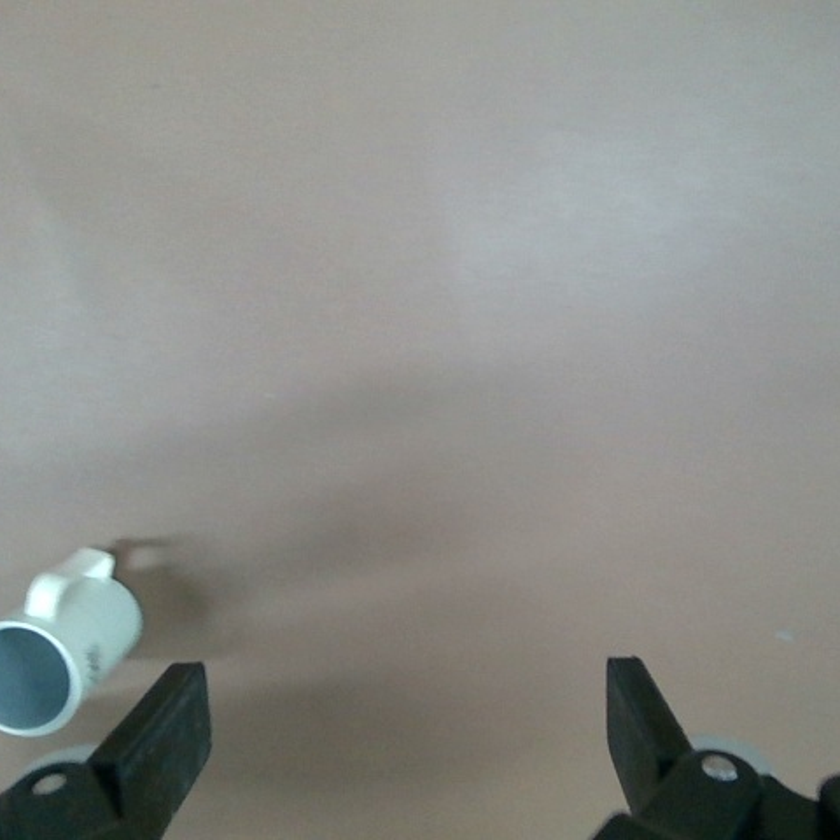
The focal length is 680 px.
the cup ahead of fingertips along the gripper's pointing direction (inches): 11.7
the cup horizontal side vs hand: left
